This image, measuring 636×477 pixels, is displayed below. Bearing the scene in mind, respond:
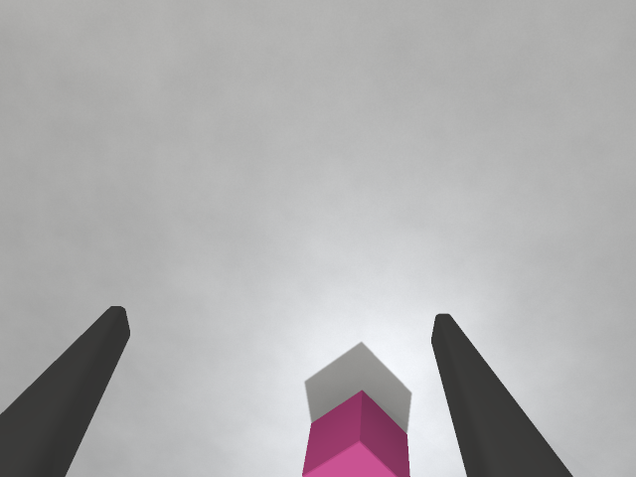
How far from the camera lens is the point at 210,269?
30.8cm

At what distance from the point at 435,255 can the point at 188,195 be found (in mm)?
145

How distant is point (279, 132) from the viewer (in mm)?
272

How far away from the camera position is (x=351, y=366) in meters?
0.323

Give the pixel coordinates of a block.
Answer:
(357,442)

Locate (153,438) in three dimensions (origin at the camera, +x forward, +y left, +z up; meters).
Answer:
(0.365, 0.118, -0.144)

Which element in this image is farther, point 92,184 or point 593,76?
point 92,184

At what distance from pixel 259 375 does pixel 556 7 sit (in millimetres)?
265

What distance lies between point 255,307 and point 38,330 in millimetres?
152

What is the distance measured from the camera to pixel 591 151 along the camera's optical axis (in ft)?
0.845

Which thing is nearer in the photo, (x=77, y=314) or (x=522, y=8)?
(x=522, y=8)

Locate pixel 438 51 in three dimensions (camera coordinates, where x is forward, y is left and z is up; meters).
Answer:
(0.248, -0.059, 0.091)

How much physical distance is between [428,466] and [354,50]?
0.892 feet

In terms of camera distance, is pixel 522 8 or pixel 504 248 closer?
pixel 522 8

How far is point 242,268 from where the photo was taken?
305mm

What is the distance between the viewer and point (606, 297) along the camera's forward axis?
286 millimetres

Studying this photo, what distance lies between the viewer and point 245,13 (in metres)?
0.252

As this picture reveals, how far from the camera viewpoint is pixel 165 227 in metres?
0.301
